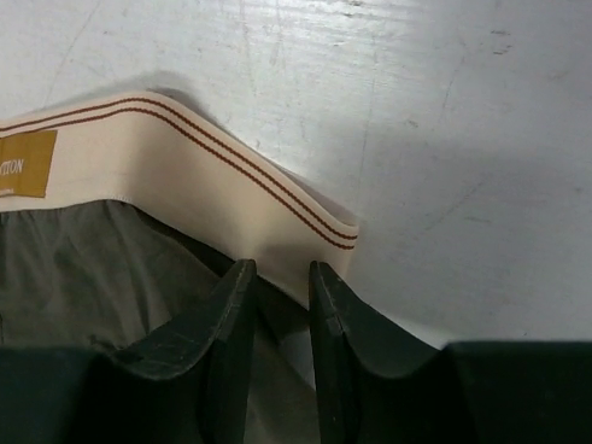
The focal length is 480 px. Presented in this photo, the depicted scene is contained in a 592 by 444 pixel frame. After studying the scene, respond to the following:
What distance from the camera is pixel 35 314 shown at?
0.599 ft

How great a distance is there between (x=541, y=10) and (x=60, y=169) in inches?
5.97

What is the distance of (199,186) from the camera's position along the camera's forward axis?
0.150 metres

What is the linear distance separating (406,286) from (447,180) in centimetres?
3.6

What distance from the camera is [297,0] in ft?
0.404

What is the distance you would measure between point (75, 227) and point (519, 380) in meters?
0.164

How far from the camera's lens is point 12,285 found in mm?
182

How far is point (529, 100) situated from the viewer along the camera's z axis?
0.117m

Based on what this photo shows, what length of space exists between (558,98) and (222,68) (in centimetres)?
8.9

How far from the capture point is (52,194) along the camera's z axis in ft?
0.541

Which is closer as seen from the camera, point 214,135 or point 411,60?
point 411,60

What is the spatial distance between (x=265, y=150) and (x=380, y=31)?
0.047 metres

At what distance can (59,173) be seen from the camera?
162 millimetres

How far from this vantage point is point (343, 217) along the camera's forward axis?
0.144 m

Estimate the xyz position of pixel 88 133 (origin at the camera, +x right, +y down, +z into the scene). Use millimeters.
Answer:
(-69, -29, 153)

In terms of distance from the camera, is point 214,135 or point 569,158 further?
point 214,135

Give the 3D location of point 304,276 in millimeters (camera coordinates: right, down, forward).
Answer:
(2, 18, 152)

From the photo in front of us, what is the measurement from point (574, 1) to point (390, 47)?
0.138ft

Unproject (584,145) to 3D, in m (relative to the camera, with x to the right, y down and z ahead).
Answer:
(0.071, -0.019, 0.117)

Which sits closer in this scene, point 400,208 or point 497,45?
point 497,45

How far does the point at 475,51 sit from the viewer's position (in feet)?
0.381
